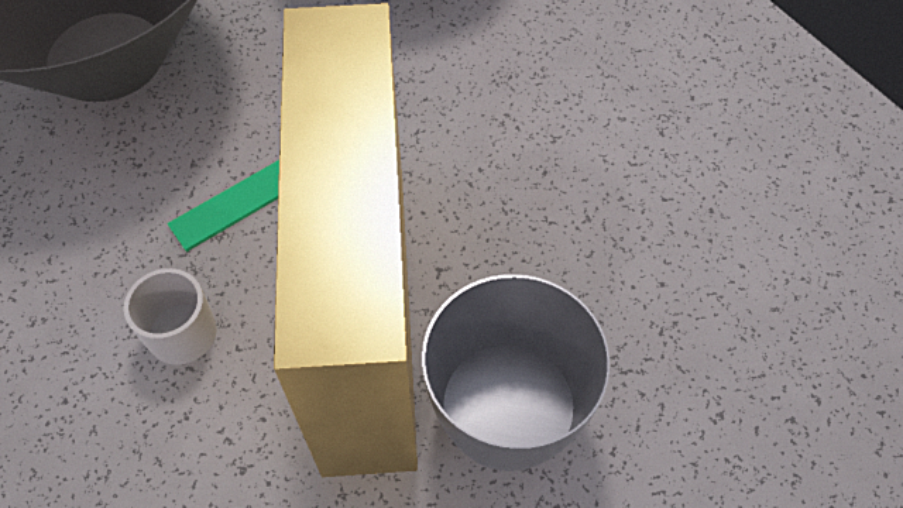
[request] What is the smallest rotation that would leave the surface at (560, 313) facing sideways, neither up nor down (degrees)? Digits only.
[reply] 6
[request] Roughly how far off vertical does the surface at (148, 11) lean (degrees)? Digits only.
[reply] 34
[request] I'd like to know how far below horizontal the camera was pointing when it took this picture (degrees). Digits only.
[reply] 60
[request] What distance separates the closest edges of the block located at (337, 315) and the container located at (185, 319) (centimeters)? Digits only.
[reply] 6
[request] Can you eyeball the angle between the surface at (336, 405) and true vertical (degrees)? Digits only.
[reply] 0
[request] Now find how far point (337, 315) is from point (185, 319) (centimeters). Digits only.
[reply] 21
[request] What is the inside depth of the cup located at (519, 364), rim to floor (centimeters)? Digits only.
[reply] 7
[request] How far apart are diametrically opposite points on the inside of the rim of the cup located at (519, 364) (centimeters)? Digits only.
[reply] 9
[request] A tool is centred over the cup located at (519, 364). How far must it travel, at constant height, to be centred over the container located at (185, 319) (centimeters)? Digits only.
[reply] 21
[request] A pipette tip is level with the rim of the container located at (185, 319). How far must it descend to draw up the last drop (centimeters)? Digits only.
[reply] 4
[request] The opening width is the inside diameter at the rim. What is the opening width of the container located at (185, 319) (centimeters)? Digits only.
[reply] 4
